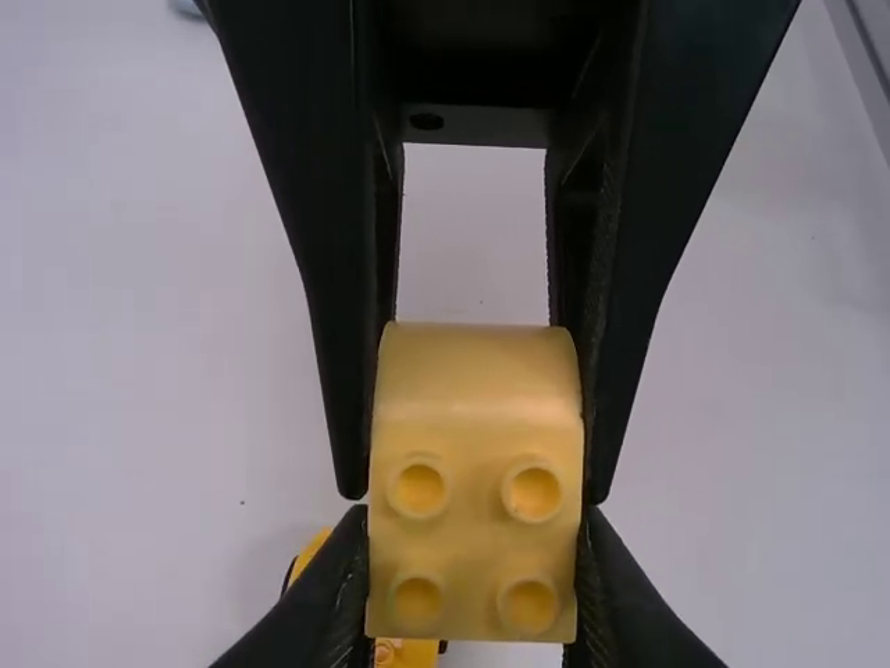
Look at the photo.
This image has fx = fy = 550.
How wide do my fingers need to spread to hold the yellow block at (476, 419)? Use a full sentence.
The yellow block at (476, 419) is roughly 3.2 centimeters across.
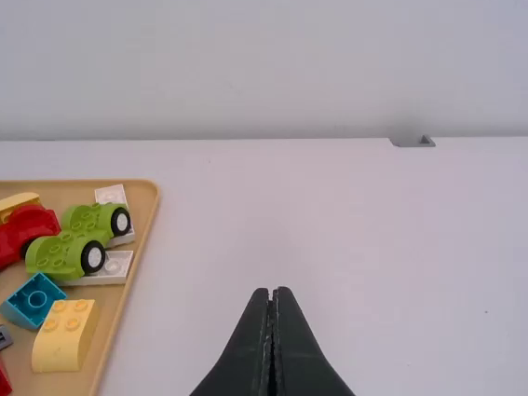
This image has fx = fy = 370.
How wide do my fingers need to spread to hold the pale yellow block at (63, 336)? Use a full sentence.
The pale yellow block at (63, 336) is roughly 3.7 centimeters across.
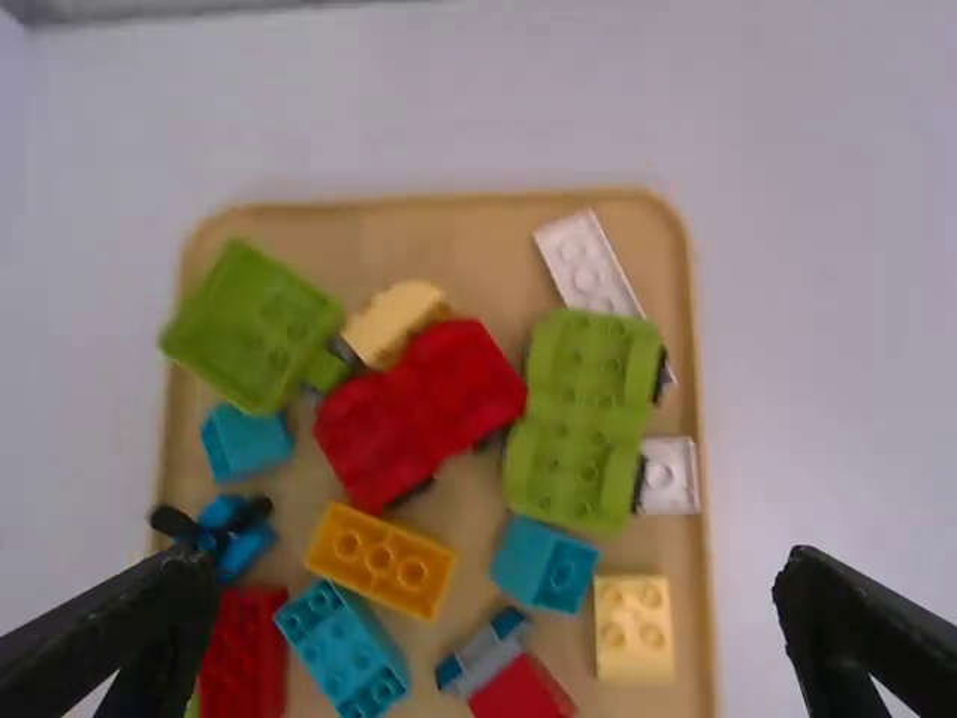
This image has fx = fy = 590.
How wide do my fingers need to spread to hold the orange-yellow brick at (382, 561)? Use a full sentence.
The orange-yellow brick at (382, 561) is roughly 3.4 centimeters across.
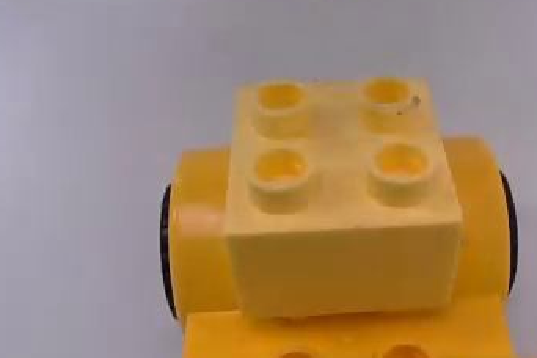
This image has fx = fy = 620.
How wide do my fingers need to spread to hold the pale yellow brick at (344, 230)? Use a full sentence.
The pale yellow brick at (344, 230) is roughly 3.3 centimeters across.
